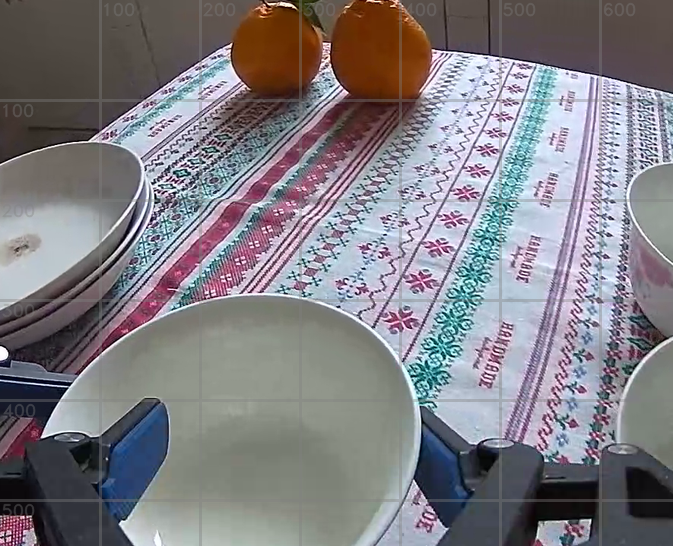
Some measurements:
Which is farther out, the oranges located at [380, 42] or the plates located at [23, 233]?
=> The oranges.
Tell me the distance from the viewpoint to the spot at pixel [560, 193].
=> 13.2 inches.
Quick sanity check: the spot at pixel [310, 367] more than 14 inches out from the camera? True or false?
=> False.
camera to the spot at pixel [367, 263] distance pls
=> 11.9 inches.
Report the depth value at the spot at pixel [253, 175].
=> 14.9 inches.
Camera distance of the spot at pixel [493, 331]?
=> 10.2 inches.
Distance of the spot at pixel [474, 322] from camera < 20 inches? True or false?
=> True.
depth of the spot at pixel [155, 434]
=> 4.8 inches.
